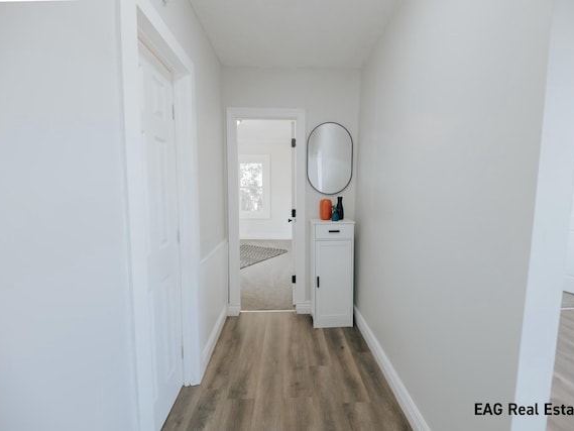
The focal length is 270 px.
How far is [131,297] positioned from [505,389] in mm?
1394

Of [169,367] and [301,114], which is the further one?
[301,114]

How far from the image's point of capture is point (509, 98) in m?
0.88

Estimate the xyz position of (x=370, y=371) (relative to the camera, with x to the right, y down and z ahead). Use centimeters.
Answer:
(64, 119, 202)

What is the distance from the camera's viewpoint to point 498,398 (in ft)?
3.06

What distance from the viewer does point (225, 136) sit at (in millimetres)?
2807

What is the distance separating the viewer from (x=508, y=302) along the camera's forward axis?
89 cm

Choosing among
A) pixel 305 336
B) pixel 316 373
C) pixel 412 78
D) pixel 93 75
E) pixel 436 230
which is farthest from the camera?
pixel 305 336

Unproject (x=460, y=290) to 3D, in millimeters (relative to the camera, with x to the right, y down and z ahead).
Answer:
(762, 327, 1152)

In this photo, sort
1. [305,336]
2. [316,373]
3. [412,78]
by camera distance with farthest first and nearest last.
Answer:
[305,336] > [316,373] > [412,78]

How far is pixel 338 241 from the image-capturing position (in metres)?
2.64

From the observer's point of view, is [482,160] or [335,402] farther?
[335,402]

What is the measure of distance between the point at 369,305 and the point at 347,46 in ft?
7.55

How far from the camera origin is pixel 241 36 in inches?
88.4

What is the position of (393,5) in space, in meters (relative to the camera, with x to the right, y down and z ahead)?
(0.74, -1.45, 1.83)

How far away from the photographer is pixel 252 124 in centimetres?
549

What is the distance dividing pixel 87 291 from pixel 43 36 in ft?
2.34

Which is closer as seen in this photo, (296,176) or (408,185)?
(408,185)

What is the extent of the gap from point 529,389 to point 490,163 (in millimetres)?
779

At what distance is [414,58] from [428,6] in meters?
0.24

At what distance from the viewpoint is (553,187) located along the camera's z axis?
790 millimetres

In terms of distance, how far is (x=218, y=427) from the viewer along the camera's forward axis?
157 cm

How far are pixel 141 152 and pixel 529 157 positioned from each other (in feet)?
4.57
